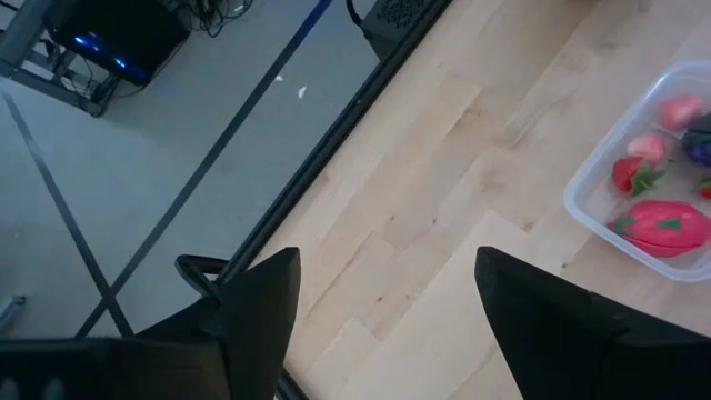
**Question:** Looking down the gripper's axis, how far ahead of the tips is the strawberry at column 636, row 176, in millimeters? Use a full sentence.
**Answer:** The approach-axis offset between the TCP and the strawberry at column 636, row 176 is 214 mm.

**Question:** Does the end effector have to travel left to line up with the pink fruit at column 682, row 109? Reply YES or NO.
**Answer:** NO

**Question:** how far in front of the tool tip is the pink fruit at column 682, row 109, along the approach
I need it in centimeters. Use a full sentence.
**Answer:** Projected onto the approach axis, the distance from the fingertips to the pink fruit at column 682, row 109 comes to 23.7 cm.

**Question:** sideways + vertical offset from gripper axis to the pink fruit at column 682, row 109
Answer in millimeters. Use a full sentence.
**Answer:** The in-plane displacement from the gripper axis to the pink fruit at column 682, row 109 amounts to 283 mm right and 25 mm up.

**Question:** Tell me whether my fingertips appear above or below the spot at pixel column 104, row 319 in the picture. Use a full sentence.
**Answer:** In the picture, the fingertips are above the spot at pixel column 104, row 319.

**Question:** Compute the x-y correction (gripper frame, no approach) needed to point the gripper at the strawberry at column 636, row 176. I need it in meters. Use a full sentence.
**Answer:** The in-plane displacement from the gripper axis to the strawberry at column 636, row 176 amounts to 0.239 m right and 0.031 m down.

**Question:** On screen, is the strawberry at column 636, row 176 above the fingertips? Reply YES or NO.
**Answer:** YES.

